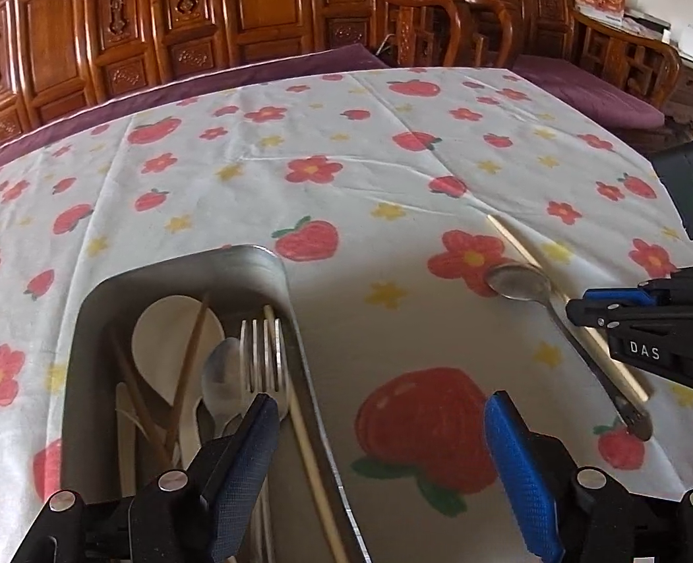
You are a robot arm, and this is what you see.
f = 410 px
Q1. ok so the spot at (249,37) and the spot at (42,341), which one is further away from the camera in this shot
A1. spot at (249,37)

Q2. Which is at less depth: the spot at (648,333) or the spot at (615,308)?
A2. spot at (648,333)

Q3. what depth is the spot at (655,436) at
I need it in cm. Round it. Number only.
A3. 18

Q4. How far into the scene is the spot at (601,414), counting from the camera in cm? Round it. Number only.
A4. 19

Q5. Report the point-to-point distance between the spot at (648,333) and the spot at (249,37). I need it in cm. Round it. Number only.
A5. 125

Q6. Need depth of the spot at (91,78) from the camera. I need it in cm. Round it. Number only.
A6. 96

Q7. Give me the direct distance from the spot at (615,308) to the spot at (91,78). I need it in cm. Round it. Number only.
A7. 138

